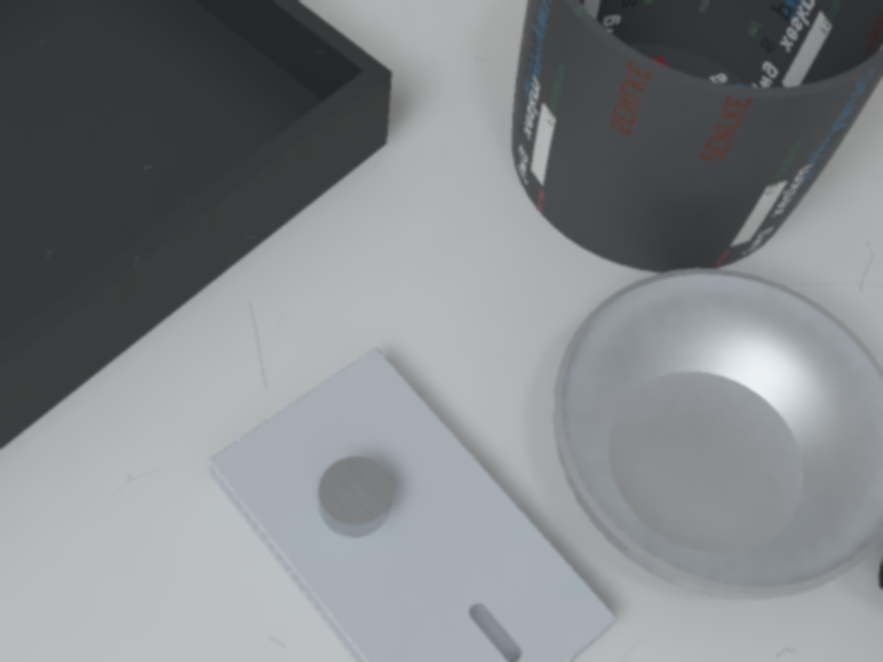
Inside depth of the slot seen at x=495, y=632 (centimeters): 0.6
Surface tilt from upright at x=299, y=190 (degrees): 0
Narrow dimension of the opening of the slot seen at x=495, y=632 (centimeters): 0.5
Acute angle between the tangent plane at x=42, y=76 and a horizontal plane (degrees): 0
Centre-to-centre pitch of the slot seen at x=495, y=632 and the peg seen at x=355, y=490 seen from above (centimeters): 5.6
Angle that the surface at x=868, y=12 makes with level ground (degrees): 89
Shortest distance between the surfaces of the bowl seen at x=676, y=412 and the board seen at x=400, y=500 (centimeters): 1.4
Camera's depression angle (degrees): 60
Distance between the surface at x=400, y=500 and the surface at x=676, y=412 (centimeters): 9.6
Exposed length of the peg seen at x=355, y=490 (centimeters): 1.0
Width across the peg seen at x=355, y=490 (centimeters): 2.1
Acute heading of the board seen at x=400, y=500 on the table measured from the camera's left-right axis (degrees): 50
